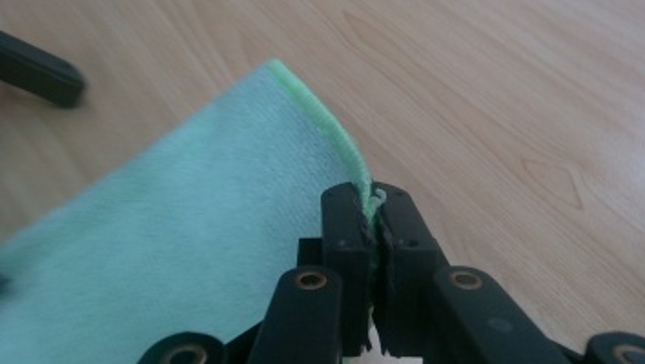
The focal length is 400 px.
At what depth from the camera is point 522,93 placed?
196mm

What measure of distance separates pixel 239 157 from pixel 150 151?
4.3 centimetres

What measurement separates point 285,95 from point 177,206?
7.3 cm

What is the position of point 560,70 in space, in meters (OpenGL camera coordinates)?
(0.123, 0.058, -0.204)

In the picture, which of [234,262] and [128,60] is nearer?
[234,262]

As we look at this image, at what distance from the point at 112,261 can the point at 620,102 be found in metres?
0.241

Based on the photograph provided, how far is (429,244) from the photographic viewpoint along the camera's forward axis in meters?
0.077

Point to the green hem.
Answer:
[343,148]

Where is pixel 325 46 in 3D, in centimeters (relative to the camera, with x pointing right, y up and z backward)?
(0.1, 7.2, -21.3)

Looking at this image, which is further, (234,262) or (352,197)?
(234,262)

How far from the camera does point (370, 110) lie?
0.192m

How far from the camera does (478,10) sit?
8.88 inches

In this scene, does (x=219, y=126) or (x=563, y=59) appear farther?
(x=563, y=59)

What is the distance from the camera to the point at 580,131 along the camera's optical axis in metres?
0.185

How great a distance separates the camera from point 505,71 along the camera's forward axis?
20.3 cm

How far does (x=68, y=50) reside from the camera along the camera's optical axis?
214 mm

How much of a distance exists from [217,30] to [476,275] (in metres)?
0.199

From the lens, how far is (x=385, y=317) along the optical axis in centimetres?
7.8
